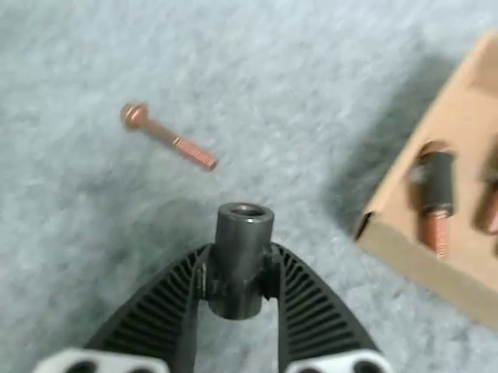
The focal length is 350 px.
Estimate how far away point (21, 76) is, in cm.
27.6
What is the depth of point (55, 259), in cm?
19.8
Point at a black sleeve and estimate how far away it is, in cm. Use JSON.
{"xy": [243, 252], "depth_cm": 11.1}
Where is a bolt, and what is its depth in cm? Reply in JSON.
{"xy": [167, 137], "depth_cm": 23.1}
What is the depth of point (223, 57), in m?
0.276
